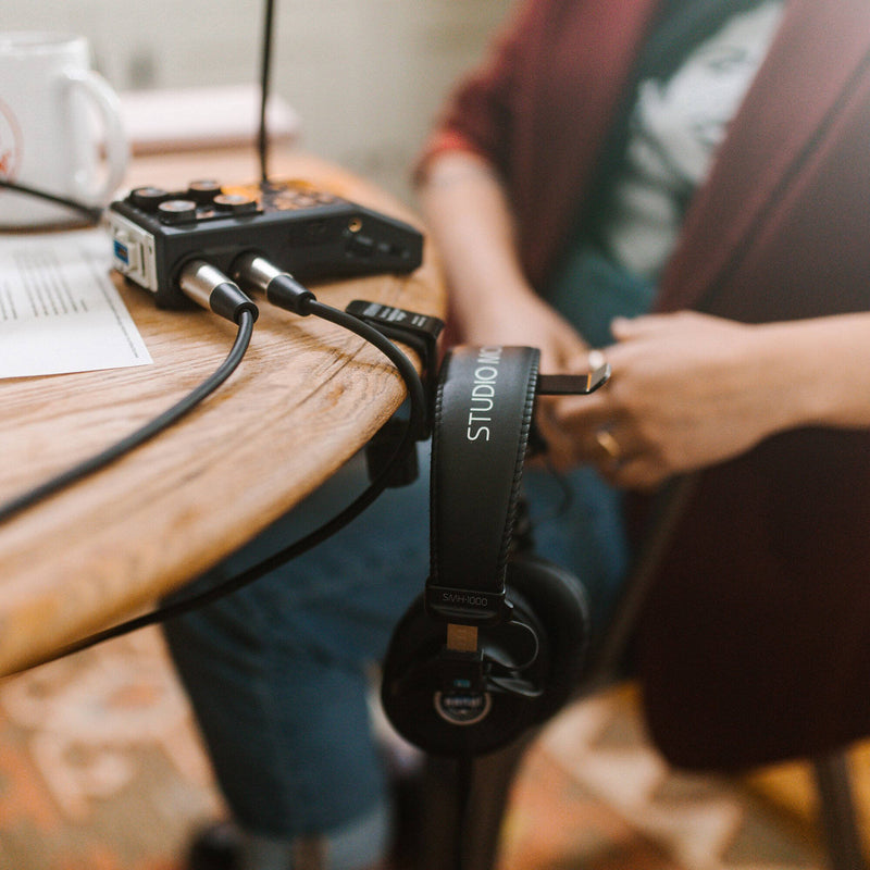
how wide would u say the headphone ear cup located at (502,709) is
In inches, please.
3.3 inches
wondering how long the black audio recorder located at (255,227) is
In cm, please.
16.7 centimeters
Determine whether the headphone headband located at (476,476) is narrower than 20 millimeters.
no
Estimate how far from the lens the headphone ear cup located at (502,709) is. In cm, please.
60.3 centimeters
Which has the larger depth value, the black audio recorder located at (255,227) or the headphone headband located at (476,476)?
the black audio recorder
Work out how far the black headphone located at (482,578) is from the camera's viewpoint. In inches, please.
21.2 inches
